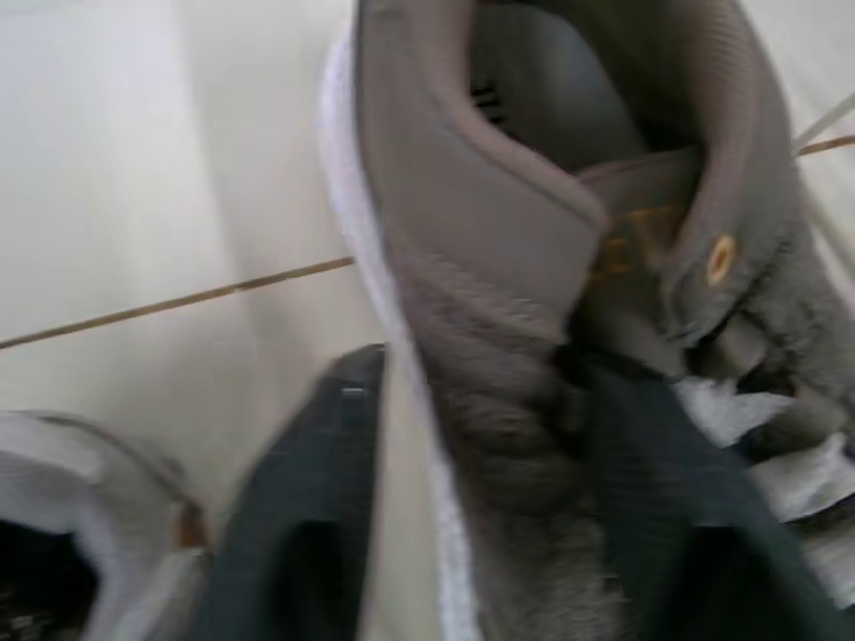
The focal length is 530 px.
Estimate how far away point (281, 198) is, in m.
0.159
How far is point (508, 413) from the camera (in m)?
0.083
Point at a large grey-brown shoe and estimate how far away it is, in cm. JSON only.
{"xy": [512, 187], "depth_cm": 7.5}
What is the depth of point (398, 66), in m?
0.082
